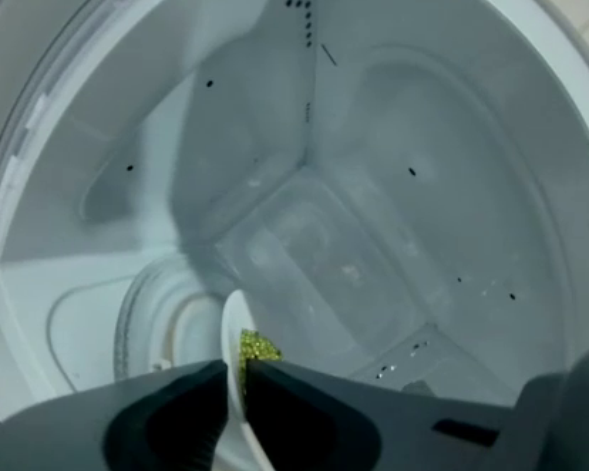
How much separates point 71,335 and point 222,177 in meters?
0.15

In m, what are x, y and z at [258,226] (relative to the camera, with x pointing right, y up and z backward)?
(-0.044, 0.011, -0.261)

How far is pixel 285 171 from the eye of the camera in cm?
23.3

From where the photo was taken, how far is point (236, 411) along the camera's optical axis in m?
0.08

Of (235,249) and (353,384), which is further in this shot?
(235,249)

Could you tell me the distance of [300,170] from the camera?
0.25m

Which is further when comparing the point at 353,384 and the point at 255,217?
the point at 255,217

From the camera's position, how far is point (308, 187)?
0.26m

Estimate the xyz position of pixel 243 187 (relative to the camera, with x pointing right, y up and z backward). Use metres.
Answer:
(-0.049, 0.049, -0.208)

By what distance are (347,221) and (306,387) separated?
214mm

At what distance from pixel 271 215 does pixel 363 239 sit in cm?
11.4

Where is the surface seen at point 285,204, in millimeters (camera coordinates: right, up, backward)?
(-10, 38, -259)

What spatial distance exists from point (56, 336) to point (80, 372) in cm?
1.8

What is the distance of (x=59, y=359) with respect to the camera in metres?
0.04

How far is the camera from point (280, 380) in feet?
0.24

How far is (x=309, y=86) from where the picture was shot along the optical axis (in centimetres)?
12.4

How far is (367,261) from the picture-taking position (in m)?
0.27

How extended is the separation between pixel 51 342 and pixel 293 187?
0.824 ft

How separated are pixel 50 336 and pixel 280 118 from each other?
17.7cm

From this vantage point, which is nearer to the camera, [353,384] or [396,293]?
[353,384]

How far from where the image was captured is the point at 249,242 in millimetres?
262
